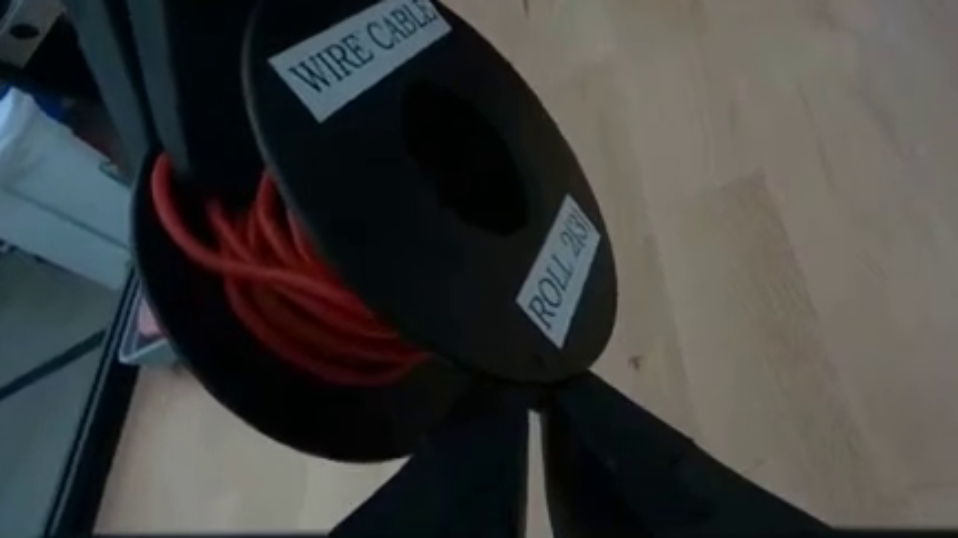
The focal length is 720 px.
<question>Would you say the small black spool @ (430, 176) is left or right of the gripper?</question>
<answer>left</answer>
